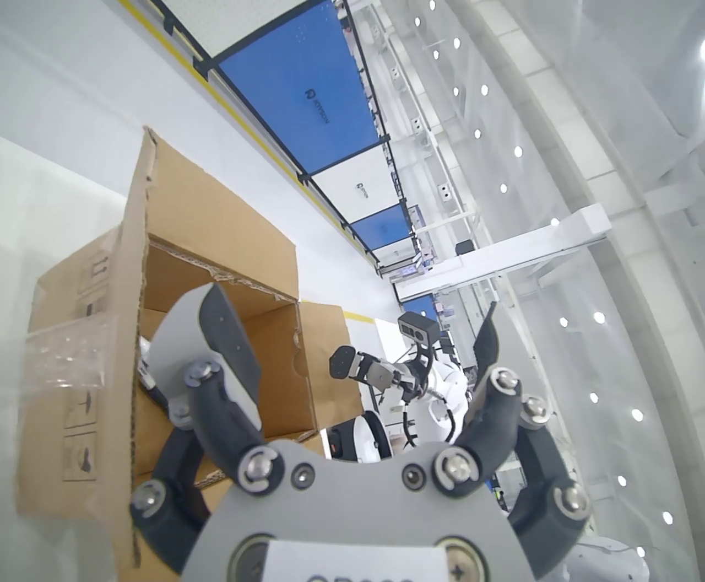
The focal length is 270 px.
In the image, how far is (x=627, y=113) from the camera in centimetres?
412.7

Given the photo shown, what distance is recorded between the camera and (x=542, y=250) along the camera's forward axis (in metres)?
5.411

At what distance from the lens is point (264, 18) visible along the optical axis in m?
1.638

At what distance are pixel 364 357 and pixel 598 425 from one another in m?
8.752

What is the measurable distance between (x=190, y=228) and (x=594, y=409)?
896.8 centimetres

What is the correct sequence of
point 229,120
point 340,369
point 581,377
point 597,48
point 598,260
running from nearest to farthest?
1. point 340,369
2. point 229,120
3. point 597,48
4. point 598,260
5. point 581,377

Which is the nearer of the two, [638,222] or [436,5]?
[638,222]

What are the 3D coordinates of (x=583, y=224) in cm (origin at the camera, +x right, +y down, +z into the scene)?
(430.5, -127.9, 488.6)

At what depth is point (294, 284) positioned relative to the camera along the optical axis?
19.86 inches

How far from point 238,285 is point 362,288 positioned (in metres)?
4.046

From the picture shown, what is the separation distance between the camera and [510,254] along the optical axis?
225.15 inches

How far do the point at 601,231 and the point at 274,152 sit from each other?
5832 millimetres

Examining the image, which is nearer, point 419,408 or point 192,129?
point 419,408

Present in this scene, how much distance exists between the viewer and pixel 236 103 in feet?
7.208

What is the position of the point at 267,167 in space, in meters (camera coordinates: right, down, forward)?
(-0.872, -1.178, 2.470)

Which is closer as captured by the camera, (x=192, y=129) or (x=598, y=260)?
(x=192, y=129)

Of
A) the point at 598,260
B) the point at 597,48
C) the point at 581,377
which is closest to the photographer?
the point at 597,48

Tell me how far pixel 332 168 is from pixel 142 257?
3.265 m

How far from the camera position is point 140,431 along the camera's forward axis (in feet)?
1.045

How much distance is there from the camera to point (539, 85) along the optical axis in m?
5.341

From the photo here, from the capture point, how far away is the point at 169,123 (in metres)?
1.396

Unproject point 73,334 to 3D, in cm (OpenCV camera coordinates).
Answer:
(-23.3, 3.6, 20.0)

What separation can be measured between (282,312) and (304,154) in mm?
2843
